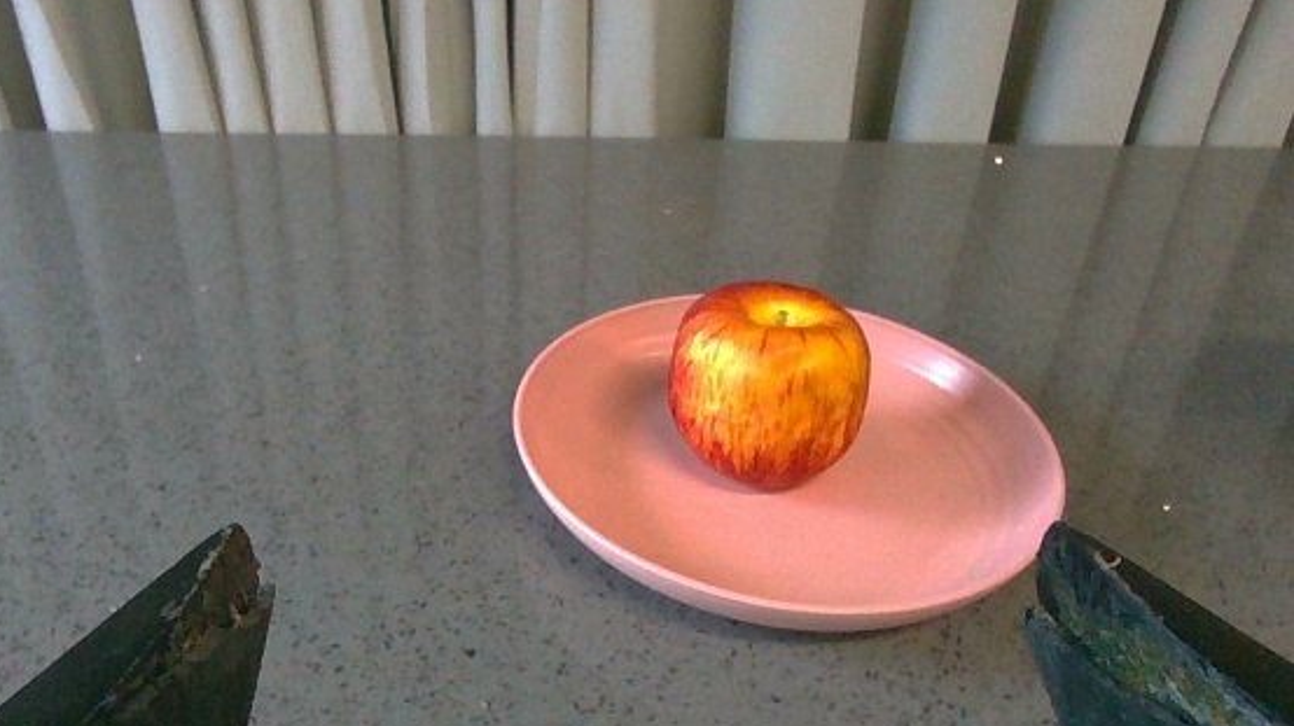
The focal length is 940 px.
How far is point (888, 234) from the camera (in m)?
0.566
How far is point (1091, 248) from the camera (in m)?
0.552
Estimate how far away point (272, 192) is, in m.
0.609
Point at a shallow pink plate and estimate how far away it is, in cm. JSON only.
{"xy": [937, 505], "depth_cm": 33.2}
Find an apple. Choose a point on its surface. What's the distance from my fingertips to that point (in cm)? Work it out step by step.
Where the fingertips would meet: pixel (627, 539), depth ≈ 10.2 cm
Apple: pixel (767, 388), depth ≈ 30.9 cm
Forward = object depth − fingertip depth = 30.9 − 10.2 = 20.7 cm
Right of the fingertips ≈ 6.5 cm
Down from the fingertips ≈ -0.6 cm
Distance = √(forward² + right² + down²) = √(20.7² + 6.5² + (-0.6)²) = 21.7 cm
